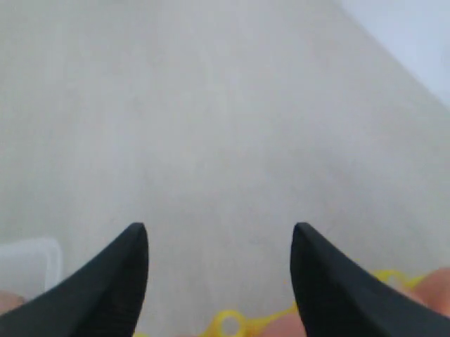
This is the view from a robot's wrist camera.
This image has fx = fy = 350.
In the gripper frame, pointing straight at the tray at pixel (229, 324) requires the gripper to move down.
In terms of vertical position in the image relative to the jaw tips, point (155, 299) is further down.
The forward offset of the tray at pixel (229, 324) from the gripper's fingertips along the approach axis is 6 centimetres.
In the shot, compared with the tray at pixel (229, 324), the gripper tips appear higher.
